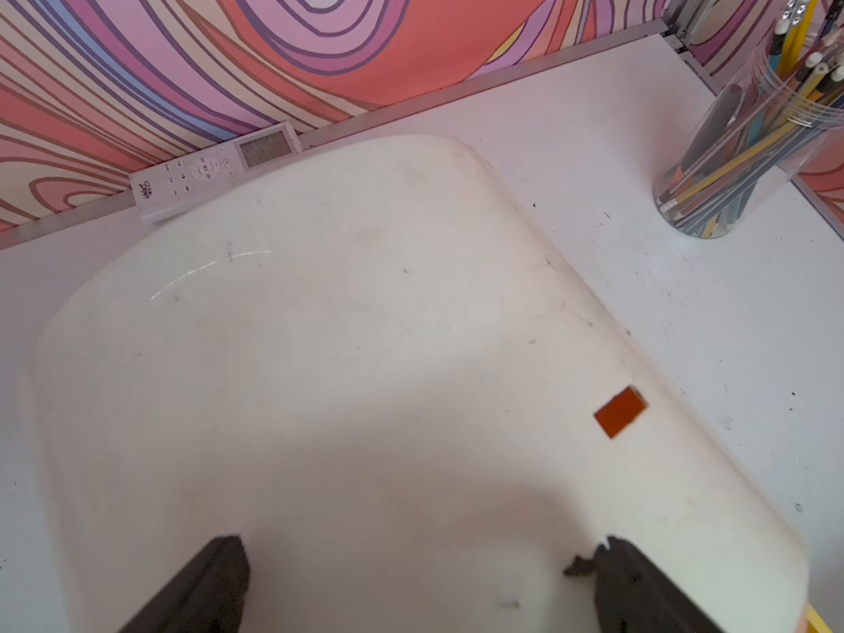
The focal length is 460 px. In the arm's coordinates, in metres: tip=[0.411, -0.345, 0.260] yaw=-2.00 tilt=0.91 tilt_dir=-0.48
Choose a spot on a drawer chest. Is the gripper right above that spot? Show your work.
Drawer chest: pixel (360, 366)
Spot straight below the gripper: (415, 563)
Gap right in the picture ≈ -0.015 m
Gap up in the picture ≈ 0.045 m
Picture right, in the arm's axes = (cos(yaw), sin(yaw)) = (cos(-2.00), sin(-2.00)) = (-0.416, -0.909)
Picture up, in the arm's axes = (-sin(yaw), cos(yaw)) = (0.909, -0.416)
Move = gap right × picture right + gap up × picture up = -0.015 × (-0.416, -0.909) + 0.045 × (0.909, -0.416) = (0.047, -0.005) m
Goal = tip + move = (0.411, -0.345) + (0.047, -0.005) = (0.458, -0.350) m
Length of the move = √(0.047² + (-0.005)²) = 0.047 m
Lined up (within 0.02 m)? 0.047 ≥ 0.02, so no
